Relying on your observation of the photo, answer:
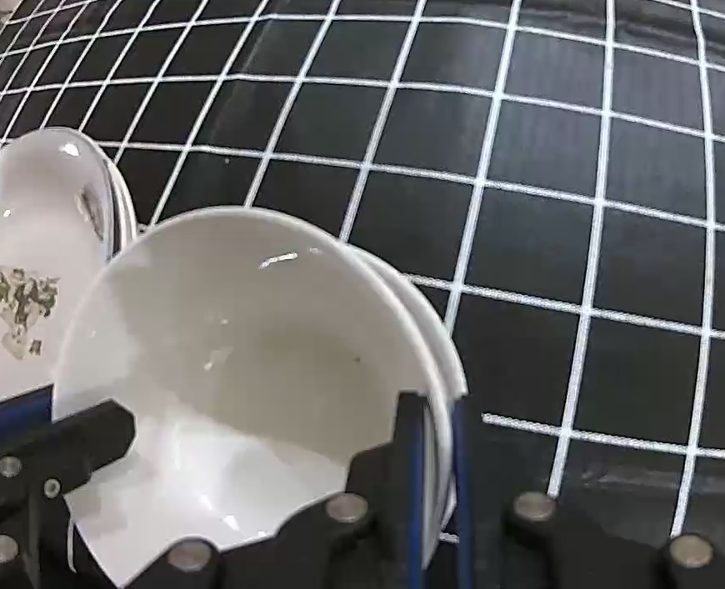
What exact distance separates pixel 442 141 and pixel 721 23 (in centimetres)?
17.9

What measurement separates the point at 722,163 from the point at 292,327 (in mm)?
194

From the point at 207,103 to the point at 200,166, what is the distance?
41 millimetres

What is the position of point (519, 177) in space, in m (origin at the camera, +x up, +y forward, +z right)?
(0.049, 0.202, 0.065)

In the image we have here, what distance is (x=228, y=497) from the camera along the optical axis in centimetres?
15.1

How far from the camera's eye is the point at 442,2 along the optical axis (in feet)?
0.793

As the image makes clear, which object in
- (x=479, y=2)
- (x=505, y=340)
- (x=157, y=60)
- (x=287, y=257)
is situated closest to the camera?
(x=287, y=257)

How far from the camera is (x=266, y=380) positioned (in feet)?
0.522

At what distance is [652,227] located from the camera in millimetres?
182

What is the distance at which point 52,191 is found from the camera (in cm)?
23.0

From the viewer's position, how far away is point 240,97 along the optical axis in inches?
9.92

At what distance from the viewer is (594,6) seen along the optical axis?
22.0 centimetres

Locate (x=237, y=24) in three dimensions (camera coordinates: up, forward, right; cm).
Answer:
(16.1, 27.3, -8.1)

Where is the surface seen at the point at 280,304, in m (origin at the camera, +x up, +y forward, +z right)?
(-0.003, 0.148, -0.024)

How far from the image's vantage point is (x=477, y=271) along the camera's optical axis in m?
0.195

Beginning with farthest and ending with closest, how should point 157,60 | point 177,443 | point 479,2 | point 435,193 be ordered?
point 157,60 → point 479,2 → point 435,193 → point 177,443

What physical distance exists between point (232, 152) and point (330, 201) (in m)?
0.063

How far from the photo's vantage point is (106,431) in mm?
130

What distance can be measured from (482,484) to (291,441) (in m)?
0.085

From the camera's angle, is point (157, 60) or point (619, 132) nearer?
point (619, 132)

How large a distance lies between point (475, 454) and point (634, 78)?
0.203m

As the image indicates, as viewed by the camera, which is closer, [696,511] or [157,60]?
[696,511]

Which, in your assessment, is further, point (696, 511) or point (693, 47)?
point (693, 47)
